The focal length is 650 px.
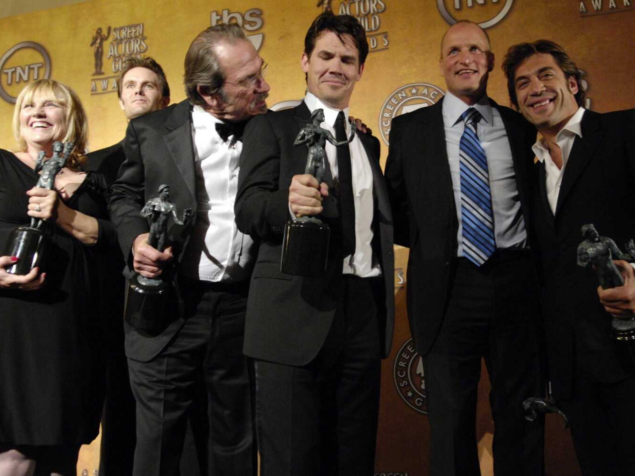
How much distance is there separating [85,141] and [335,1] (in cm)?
154

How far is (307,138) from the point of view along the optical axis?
1544mm

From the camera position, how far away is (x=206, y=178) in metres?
1.92

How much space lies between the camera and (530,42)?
2567mm

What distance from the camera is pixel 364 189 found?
1786 millimetres

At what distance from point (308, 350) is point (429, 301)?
465mm

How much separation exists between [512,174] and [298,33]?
176 cm

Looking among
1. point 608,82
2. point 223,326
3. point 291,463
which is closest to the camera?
point 291,463

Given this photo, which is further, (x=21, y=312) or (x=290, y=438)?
(x=21, y=312)

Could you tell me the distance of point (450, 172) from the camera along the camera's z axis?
1987mm

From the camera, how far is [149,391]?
1.80 meters

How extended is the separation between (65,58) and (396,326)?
8.29ft

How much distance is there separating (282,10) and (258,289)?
2.22 meters

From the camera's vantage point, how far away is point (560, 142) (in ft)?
6.35

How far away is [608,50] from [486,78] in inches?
41.0

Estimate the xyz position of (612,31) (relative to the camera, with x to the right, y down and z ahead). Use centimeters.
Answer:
(129, -91, 282)

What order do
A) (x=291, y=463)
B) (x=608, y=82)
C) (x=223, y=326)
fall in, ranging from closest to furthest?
(x=291, y=463)
(x=223, y=326)
(x=608, y=82)

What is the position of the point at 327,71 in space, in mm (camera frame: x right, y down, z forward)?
(29, -477, 1866)

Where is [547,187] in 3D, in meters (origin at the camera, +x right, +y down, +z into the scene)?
(0.68, -0.15, 1.92)

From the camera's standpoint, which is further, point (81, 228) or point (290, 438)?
point (81, 228)

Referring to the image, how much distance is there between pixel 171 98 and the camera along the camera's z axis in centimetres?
372

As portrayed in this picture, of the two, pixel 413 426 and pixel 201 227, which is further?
pixel 413 426

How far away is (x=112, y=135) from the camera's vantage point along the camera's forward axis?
12.4ft
